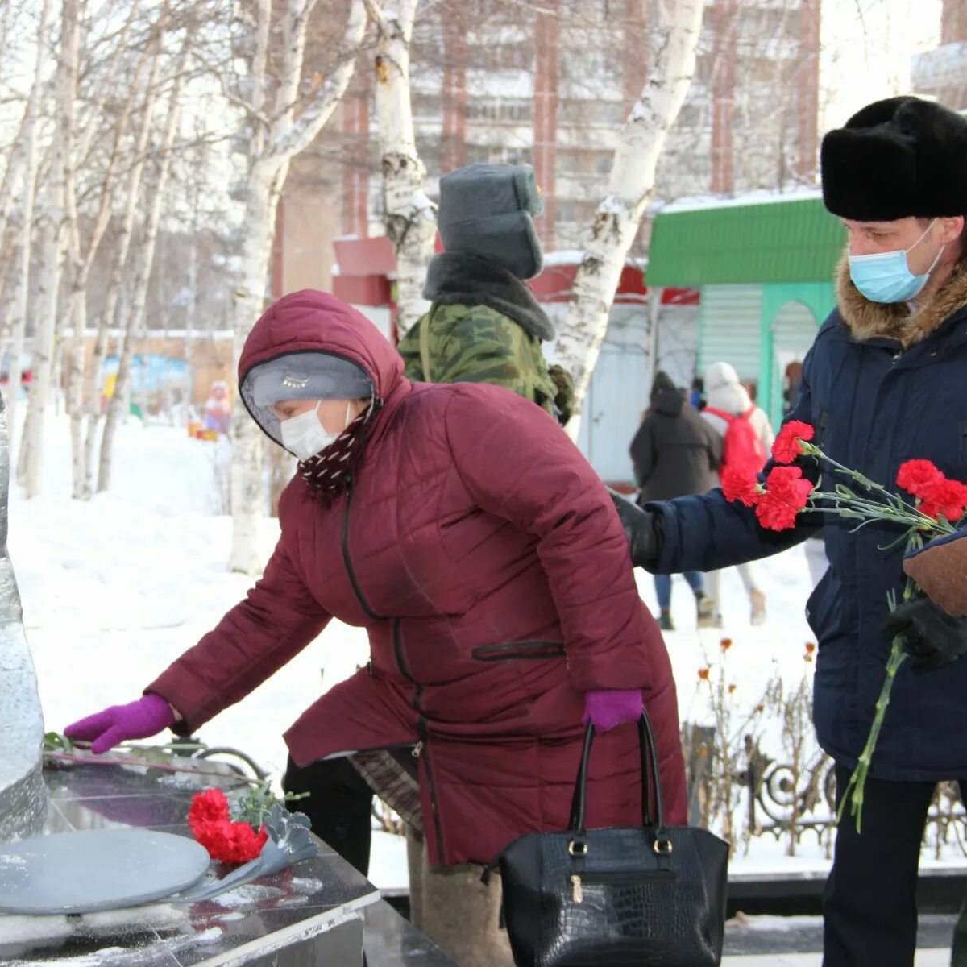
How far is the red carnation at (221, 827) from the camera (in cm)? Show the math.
Edge pixels: (192, 798), (257, 857)
Actual size ≈ 15.5 cm
Size in pixels = √((257 - 192)² + (857 - 798)²) = 88 px
Focal length ≈ 1490 px
Distance from the camera = focal length · actual size / size in pixels = 1490 · 15.5 / 88 = 262.4 cm
